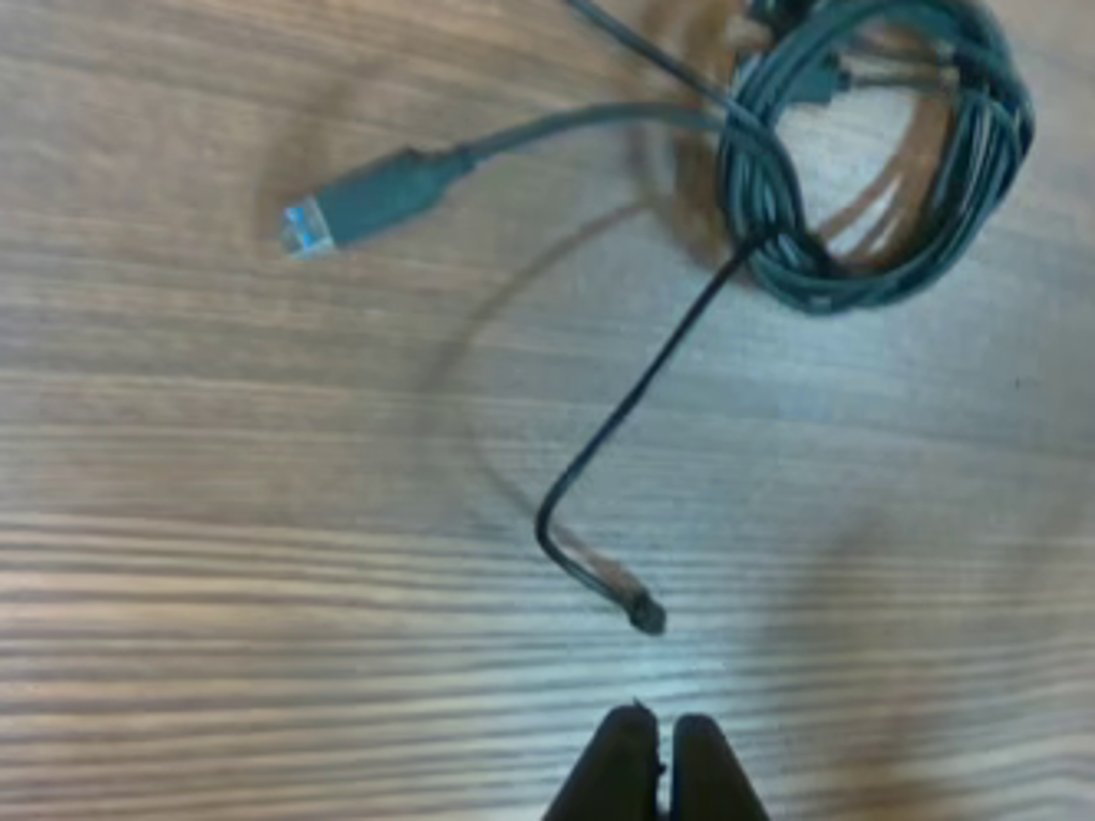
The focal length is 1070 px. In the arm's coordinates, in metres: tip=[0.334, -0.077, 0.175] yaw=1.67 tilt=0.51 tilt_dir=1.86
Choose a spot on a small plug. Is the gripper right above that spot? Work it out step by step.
Small plug: pixel (390, 186)
Going straight down, the gripper lands at: (280, 269)
Gap right in the image ≈ 0.022 m
Gap up in the image ≈ 0.022 m
Image right, in the arm's axes = (cos(yaw), sin(yaw)) = (cos(1.67), sin(1.67)) = (-0.099, 0.995)
Image up, in the arm's axes = (-sin(yaw), cos(yaw)) = (-0.995, -0.099)
Move = gap right × image right + gap up × image up = 0.022 × (-0.099, 0.995) + 0.022 × (-0.995, -0.099) = (-0.024, 0.020) m
Target = tip + move = (0.334, -0.077) + (-0.024, 0.020) = (0.310, -0.057) m
Length of the move = √((-0.024)² + 0.020²) = 0.031 m
Lined up (within 0.02 m)? 0.031 ≥ 0.02, so no
